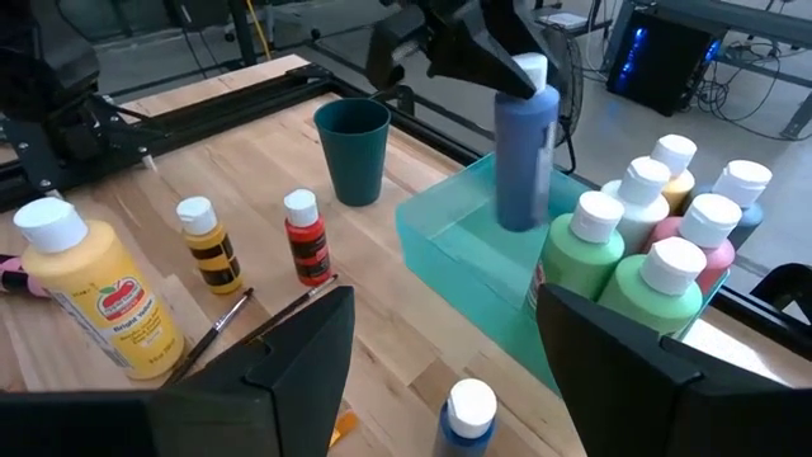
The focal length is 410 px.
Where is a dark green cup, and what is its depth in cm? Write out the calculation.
Pixel: (353, 119)
Edge pixels: (352, 99), (352, 206)
Span in the image = 206 - 99 = 107 px
Actual span ~ 12.3 cm
Distance = focal length * actual span / span in the image = 410 * 12.3 / 107 = 47.1 cm
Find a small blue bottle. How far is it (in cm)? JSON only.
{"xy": [525, 118], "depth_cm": 30.7}
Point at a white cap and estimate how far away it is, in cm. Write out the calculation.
Pixel: (52, 226)
Edge pixels: (33, 201), (69, 247)
Span in the image = sqrt((69 - 33)**2 + (247 - 201)**2) = 58 px
Actual span ~ 3.4 cm
Distance = focal length * actual span / span in the image = 410 * 3.4 / 58 = 24.0 cm
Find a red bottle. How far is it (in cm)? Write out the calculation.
Pixel: (302, 222)
Edge pixels: (289, 241), (325, 233)
Span in the image = sqrt((325 - 289)**2 + (241 - 233)**2) = 37 px
Actual span ~ 3.2 cm
Distance = focal length * actual span / span in the image = 410 * 3.2 / 37 = 35.5 cm
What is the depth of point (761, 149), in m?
2.288
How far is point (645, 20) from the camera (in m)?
2.409
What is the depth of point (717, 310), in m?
0.404
